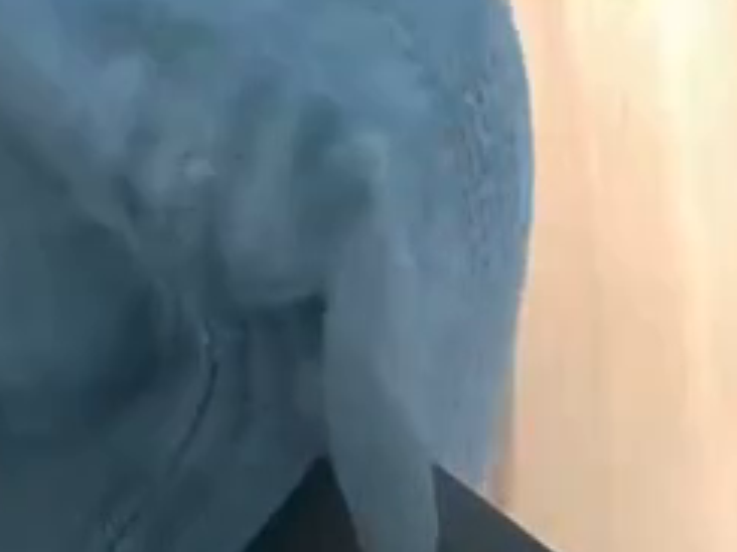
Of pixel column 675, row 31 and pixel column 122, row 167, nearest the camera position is pixel column 122, row 167.
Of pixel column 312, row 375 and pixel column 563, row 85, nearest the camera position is pixel column 312, row 375.
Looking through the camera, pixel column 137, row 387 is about eleven centimetres away.
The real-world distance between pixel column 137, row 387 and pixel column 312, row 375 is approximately two centimetres.
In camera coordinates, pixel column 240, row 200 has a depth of ten centimetres.
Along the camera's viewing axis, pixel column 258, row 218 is ten centimetres out.
